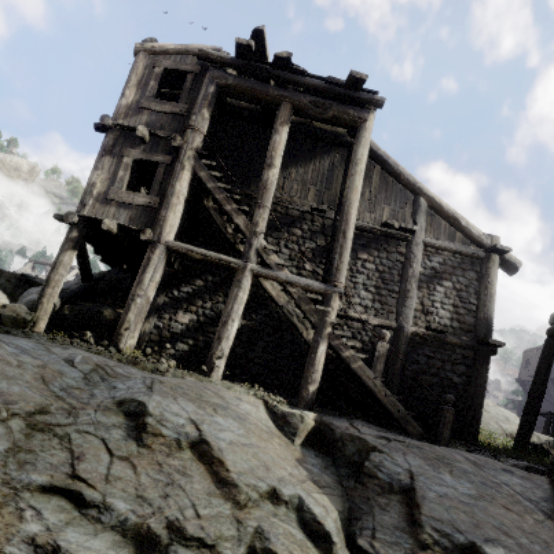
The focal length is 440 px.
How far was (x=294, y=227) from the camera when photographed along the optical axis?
1410cm

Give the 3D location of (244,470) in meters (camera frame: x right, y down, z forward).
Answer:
(-0.51, 2.94, 6.43)

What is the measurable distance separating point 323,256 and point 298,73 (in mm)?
5162

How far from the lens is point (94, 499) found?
5185 mm

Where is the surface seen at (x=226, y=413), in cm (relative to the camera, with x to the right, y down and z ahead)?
(-93, 244, 764)

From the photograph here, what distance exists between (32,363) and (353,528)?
584 cm

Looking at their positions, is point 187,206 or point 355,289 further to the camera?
point 355,289

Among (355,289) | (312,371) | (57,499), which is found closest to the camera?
(57,499)

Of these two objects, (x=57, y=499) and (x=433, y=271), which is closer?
(x=57, y=499)

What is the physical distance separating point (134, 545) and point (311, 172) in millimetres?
11930

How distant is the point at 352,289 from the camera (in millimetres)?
13775

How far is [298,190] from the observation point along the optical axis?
14.4 metres

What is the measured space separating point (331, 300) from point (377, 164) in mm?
5851

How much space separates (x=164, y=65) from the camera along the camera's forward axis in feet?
41.4

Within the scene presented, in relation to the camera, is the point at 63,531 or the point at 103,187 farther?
the point at 103,187

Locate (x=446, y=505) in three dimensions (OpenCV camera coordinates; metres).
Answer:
(2.76, 3.77, 7.28)

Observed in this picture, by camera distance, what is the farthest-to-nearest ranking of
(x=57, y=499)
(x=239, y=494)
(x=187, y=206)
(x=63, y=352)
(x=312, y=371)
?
(x=187, y=206)
(x=312, y=371)
(x=63, y=352)
(x=239, y=494)
(x=57, y=499)

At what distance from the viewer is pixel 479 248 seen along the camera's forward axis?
1467cm

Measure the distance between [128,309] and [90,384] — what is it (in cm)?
387

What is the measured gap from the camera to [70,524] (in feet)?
16.1

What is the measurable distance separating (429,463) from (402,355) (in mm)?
5088

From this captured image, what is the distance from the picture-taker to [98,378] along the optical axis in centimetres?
706

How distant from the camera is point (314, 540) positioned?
249 inches
